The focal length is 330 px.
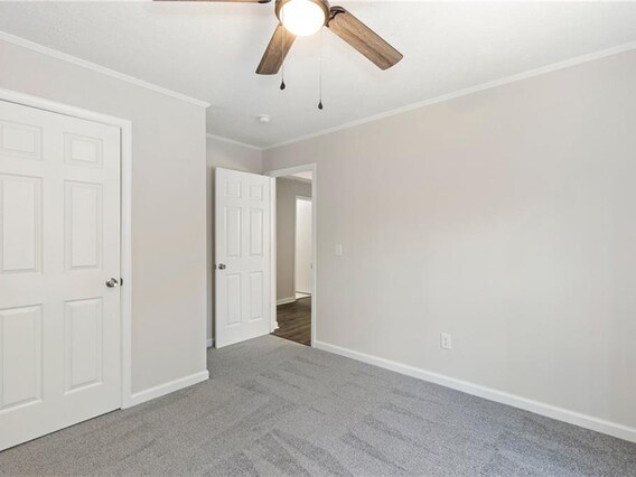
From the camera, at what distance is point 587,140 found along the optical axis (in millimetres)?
2210

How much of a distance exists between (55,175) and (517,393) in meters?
3.52

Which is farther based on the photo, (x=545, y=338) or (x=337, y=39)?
(x=545, y=338)

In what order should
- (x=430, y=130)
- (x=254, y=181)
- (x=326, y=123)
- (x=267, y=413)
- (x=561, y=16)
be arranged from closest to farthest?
(x=561, y=16)
(x=267, y=413)
(x=430, y=130)
(x=326, y=123)
(x=254, y=181)

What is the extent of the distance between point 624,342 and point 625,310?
20cm

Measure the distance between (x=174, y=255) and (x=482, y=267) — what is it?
246 centimetres

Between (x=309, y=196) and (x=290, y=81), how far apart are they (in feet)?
13.9

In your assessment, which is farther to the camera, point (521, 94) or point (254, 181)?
point (254, 181)

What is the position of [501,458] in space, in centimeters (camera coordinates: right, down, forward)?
(104, 125, 192)

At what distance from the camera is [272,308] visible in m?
4.34

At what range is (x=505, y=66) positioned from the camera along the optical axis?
233 centimetres

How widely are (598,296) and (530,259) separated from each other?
0.44 metres

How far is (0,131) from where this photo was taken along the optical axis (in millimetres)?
1920

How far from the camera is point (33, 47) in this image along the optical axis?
2009 mm

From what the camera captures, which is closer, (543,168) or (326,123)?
(543,168)

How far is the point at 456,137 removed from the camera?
276 cm

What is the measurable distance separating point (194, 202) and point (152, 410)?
162 cm

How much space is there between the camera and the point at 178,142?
2.74m

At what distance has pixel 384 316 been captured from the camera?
3.20 meters

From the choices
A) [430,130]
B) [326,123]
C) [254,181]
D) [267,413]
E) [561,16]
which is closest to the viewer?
[561,16]

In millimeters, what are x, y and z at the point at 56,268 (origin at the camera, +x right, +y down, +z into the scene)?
(-1683, 190, 2129)

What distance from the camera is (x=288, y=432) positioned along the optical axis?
214 cm

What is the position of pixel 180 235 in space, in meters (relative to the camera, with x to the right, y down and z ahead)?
(-1.14, -0.02, 2.75)
